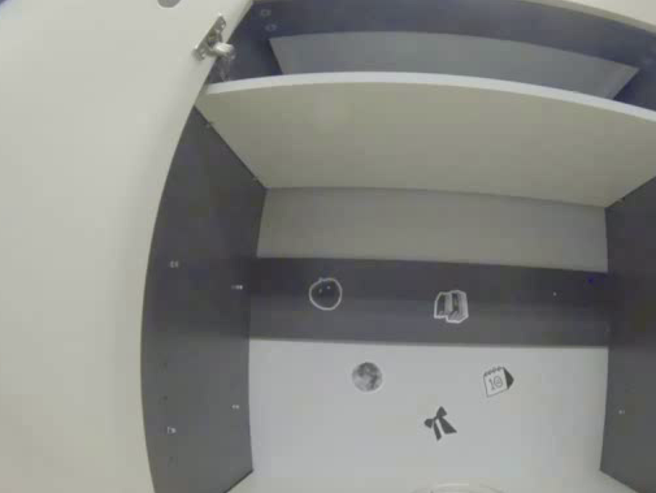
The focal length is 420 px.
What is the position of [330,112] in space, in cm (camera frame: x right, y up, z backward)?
(-0.6, 15.6, -41.2)

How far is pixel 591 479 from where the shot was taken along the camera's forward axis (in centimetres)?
39.1

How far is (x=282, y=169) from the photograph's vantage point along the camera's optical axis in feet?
1.802

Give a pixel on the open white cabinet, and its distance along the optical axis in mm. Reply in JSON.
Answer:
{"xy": [433, 133], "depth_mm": 426}

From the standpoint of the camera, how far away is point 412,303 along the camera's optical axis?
52.3 cm

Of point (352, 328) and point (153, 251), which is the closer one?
point (153, 251)

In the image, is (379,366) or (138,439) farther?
(379,366)

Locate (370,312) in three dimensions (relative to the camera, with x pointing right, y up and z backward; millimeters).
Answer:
(55, -97, -529)

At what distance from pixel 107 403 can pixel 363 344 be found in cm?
34.7

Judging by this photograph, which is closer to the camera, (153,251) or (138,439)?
(138,439)

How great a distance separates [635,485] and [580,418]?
5.63 inches

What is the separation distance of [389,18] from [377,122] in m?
0.175

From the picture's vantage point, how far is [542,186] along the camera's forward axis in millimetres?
497

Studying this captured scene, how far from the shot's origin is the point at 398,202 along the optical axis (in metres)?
0.570

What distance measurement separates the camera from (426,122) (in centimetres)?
40.7

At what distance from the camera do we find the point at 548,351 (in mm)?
476

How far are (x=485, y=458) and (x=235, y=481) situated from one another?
1.098ft

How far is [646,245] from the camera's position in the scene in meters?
0.399
